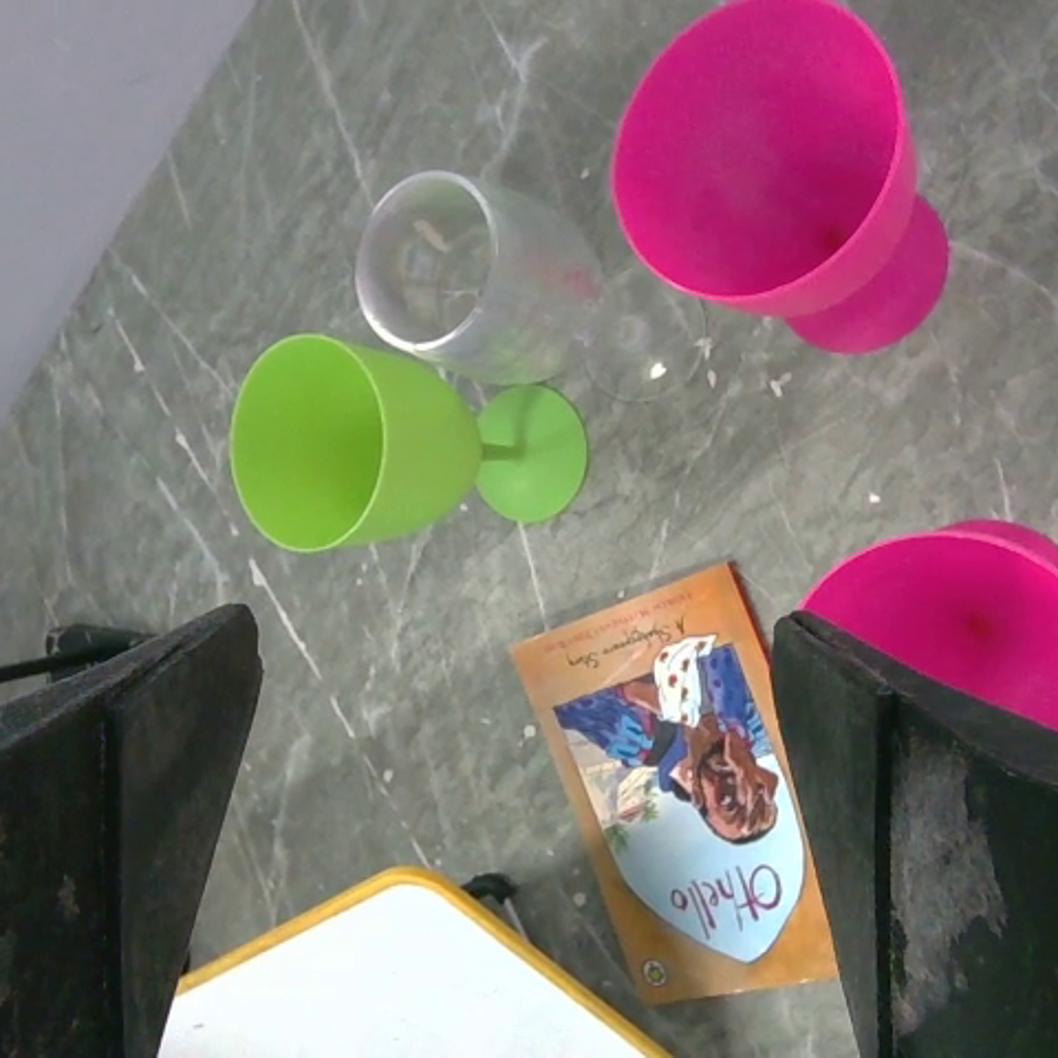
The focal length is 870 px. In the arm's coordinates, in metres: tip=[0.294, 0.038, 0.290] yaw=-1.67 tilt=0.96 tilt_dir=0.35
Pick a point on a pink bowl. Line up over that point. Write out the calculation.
Pink bowl: pixel (1052, 666)
Going straight down, the gripper lands at: (869, 536)
Error right in the image: about 0.076 m
Error up in the image: about -0.026 m
Image right, in the arm's axes = (cos(yaw), sin(yaw)) = (cos(-1.67), sin(-1.67)) = (-0.099, -0.995)
Image up, in the arm's axes = (-sin(yaw), cos(yaw)) = (0.995, -0.099)
Move = error right * image right + error up * image up = 0.076 * (-0.099, -0.995) + (-0.026) * (0.995, -0.099) = (-0.033, -0.073) m
New position = tip + move = (0.294, 0.038) + (-0.033, -0.073) = (0.261, -0.035) m
Length of the move = sqrt((-0.033)^2 + (-0.073)^2) = 0.080 m
Lined up before the move (within 0.02 m)? 0.080 >= 0.02, so no
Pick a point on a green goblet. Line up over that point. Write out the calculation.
Green goblet: pixel (358, 446)
Going straight down, the gripper lands at: (869, 536)
Error right in the image: about -0.201 m
Error up in the image: about 0.039 m
Image right, in the arm's axes = (cos(yaw), sin(yaw)) = (cos(-1.67), sin(-1.67)) = (-0.099, -0.995)
Image up, in the arm's axes = (-sin(yaw), cos(yaw)) = (0.995, -0.099)
Move = error right * image right + error up * image up = -0.201 * (-0.099, -0.995) + 0.039 * (0.995, -0.099) = (0.059, 0.196) m
New position = tip + move = (0.294, 0.038) + (0.059, 0.196) = (0.353, 0.234) m
Length of the move = sqrt(0.059^2 + 0.196^2) = 0.205 m
Lined up before the move (within 0.02 m)? 0.205 >= 0.02, so no
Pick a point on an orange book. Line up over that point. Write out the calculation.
Orange book: pixel (651, 688)
Going straight down, the gripper lands at: (869, 536)
Error right in the image: about -0.102 m
Error up in the image: about -0.080 m
Image right, in the arm's axes = (cos(yaw), sin(yaw)) = (cos(-1.67), sin(-1.67)) = (-0.099, -0.995)
Image up, in the arm's axes = (-sin(yaw), cos(yaw)) = (0.995, -0.099)
Move = error right * image right + error up * image up = -0.102 * (-0.099, -0.995) + (-0.080) * (0.995, -0.099) = (-0.070, 0.109) m
New position = tip + move = (0.294, 0.038) + (-0.070, 0.109) = (0.224, 0.147) m
Length of the move = sqrt((-0.070)^2 + 0.109^2) = 0.130 m
Lined up before the move (within 0.02 m)? 0.130 >= 0.02, so no
